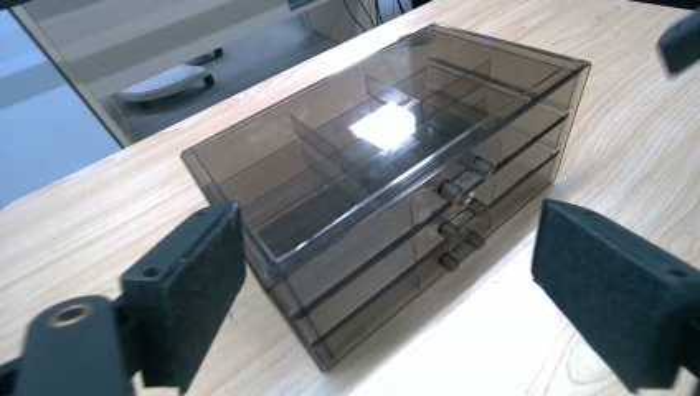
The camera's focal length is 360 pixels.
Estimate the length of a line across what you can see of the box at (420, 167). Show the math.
Physical size ~ 16.2 cm
Edges: (353, 67), (475, 249)
Size in the image = sqrt((475 - 353)**2 + (249 - 67)**2) = 219 px
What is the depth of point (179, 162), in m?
0.401
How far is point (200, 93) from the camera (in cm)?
175.5
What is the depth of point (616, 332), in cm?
7.1
